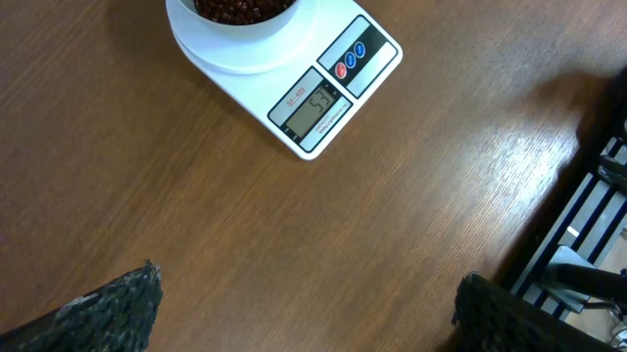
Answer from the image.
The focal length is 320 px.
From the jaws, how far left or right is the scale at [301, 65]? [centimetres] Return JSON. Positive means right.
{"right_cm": -1.2}
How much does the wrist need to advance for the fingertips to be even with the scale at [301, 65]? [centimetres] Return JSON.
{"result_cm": 25.3}
